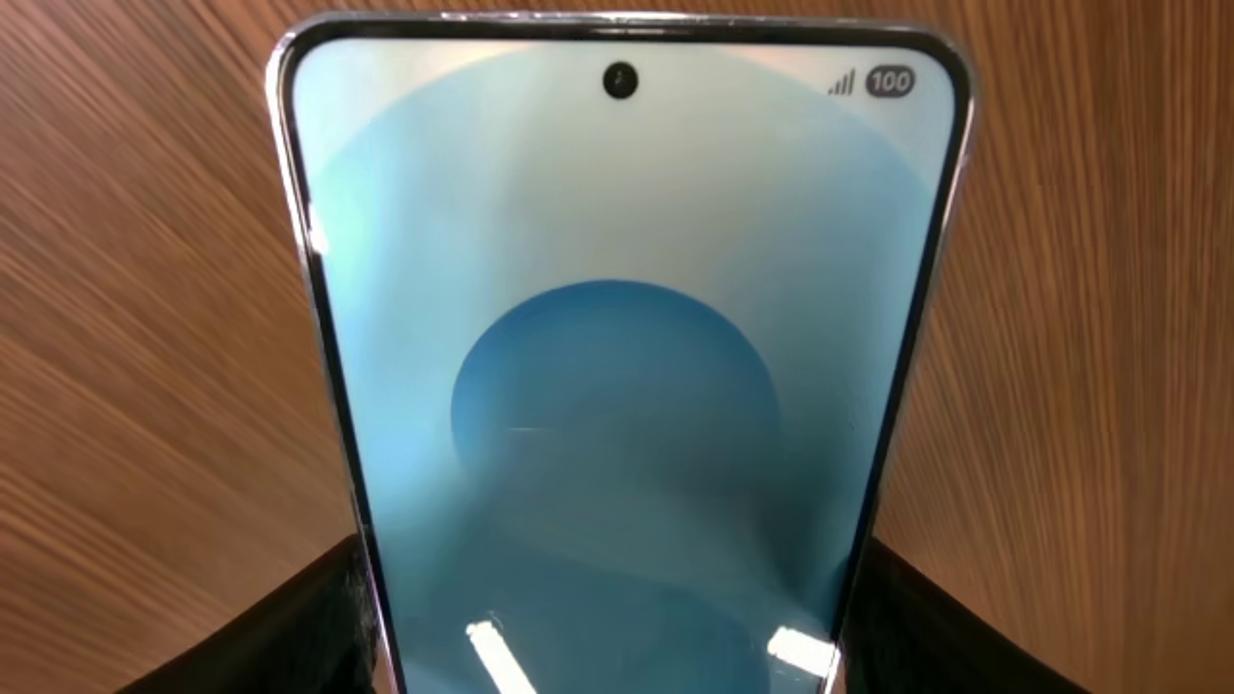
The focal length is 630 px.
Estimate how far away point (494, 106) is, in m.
0.06
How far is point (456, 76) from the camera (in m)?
0.06
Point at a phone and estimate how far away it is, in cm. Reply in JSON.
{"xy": [619, 201], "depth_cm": 6.7}
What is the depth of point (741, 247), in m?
0.07
